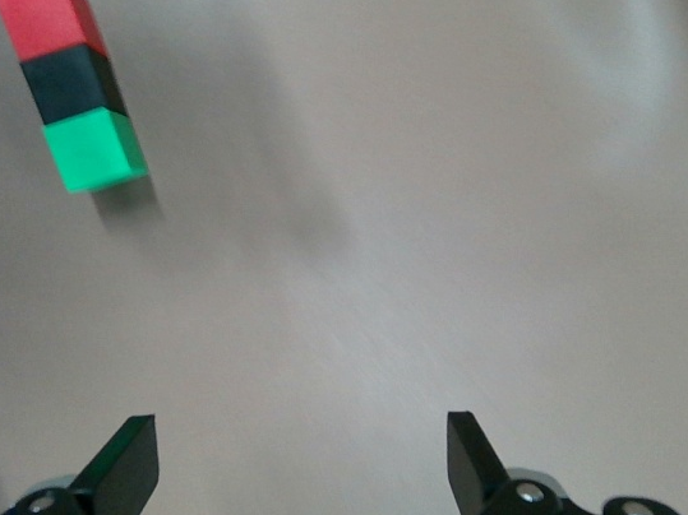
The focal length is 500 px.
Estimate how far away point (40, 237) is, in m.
0.289
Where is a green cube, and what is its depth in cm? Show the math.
Location: (95, 149)
Edges: (56, 163), (135, 136)
Size in the image = √((135 − 56)² + (163 − 136)²) = 83 px
Physical size ≈ 4.4 cm
Depth = focal length × physical size ÷ size in the image = 500 × 4.4 ÷ 83 = 26.5 cm
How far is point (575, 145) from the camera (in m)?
0.317
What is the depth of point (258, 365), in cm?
31.1
